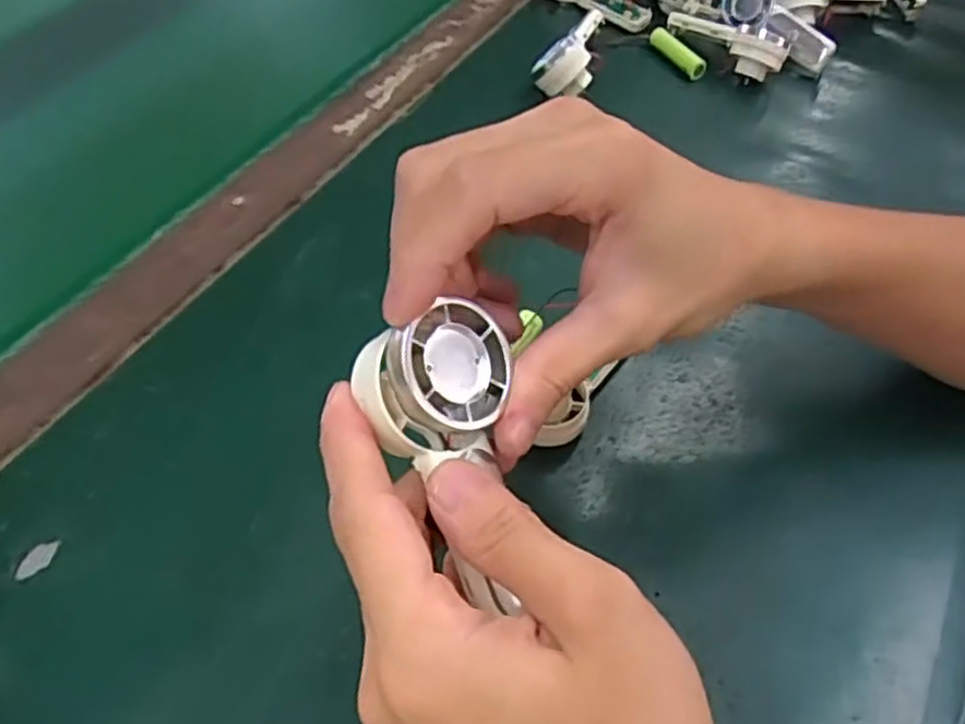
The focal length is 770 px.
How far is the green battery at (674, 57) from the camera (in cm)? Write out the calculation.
Opposite edges: (651, 30), (703, 76)
True size ≈ 4.9 cm
Size in pixels = √((703 − 651)² + (76 − 30)²) = 69 px
Depth = focal length × true size / size in pixels = 770 × 4.9 / 69 = 54.7 cm
